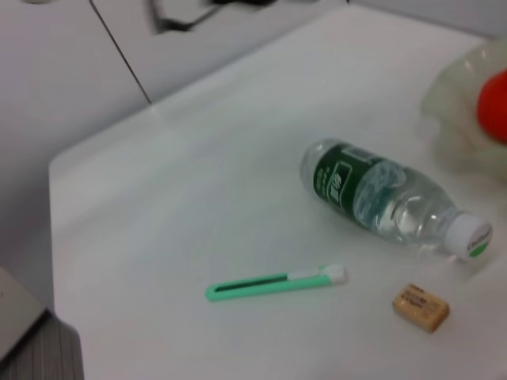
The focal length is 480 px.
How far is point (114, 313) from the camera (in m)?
0.462
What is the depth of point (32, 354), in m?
1.611
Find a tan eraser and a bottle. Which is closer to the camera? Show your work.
Tan eraser: pixel (417, 305), depth ≈ 33.7 cm
Bottle: pixel (384, 195), depth ≈ 38.0 cm
Compare the depths: 33.7 < 38.0
Answer: tan eraser
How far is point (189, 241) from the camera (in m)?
0.504
